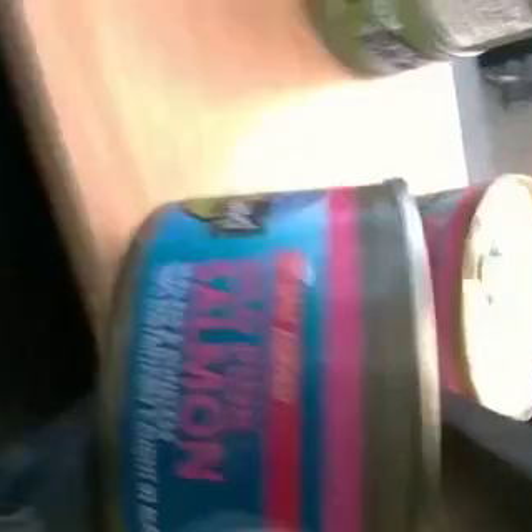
How close are the fingertips to the blue salmon tin at column 276, row 391, distance-wise?
1: 71 millimetres
2: 35 millimetres
2
